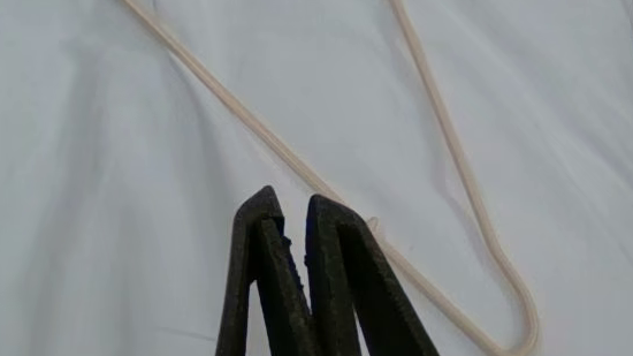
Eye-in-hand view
Question: Tell me how far into the scene the surface at (x=189, y=165) sits, measured from the camera. Report lengths in centimeters.
Answer: approximately 28.6 centimetres

Question: Depth of the surface at (x=373, y=10) from the viewer? Report lengths in centimeters.
Answer: approximately 33.5 centimetres

Question: distance camera the surface at (x=473, y=319)
Report lengths in centimeters.
Answer: approximately 26.6 centimetres

Question: Estimate how far from the lens the surface at (x=51, y=127) is. Report lengths in centimeters.
Answer: approximately 29.3 centimetres

Question: Need depth of the surface at (x=533, y=146) from the camera. Report lengths in centimeters.
Answer: approximately 31.1 centimetres

